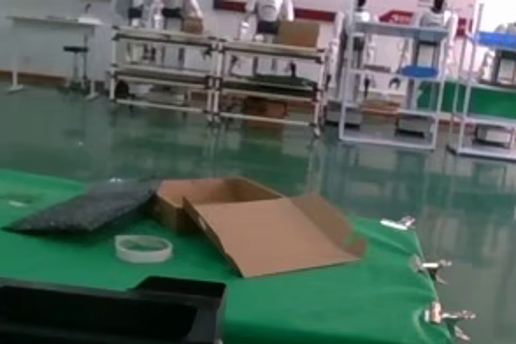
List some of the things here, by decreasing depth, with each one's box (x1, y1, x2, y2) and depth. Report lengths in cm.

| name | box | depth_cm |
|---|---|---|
| open cardboard box | [154, 177, 367, 277] | 118.2 |
| clear tape roll | [114, 235, 174, 265] | 108.8 |
| metal clamp | [423, 302, 476, 340] | 99.7 |

